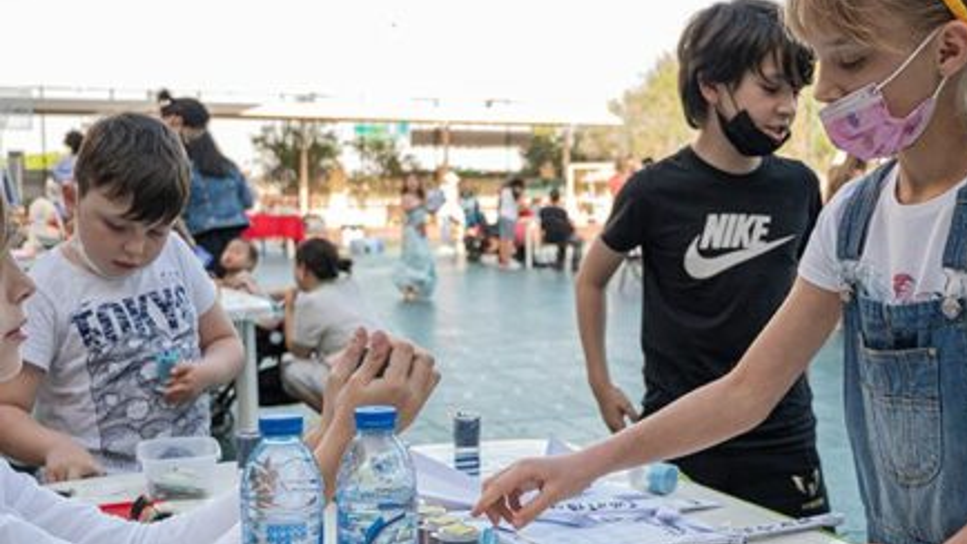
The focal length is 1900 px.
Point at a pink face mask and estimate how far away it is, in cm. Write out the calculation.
Pixel: (876, 119)
Opposite edges: (832, 143), (945, 79)
Size in pixels = sqrt((945 - 832)**2 + (143 - 79)**2) = 130 px
Real size ~ 11.3 cm
Distance from the camera = focal length * real size / size in pixels = 1900 * 11.3 / 130 = 165.2 cm
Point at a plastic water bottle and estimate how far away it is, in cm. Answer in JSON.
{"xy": [284, 538], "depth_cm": 140.6}
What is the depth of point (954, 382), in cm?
158.5
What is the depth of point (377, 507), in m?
1.445
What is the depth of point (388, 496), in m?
1.457
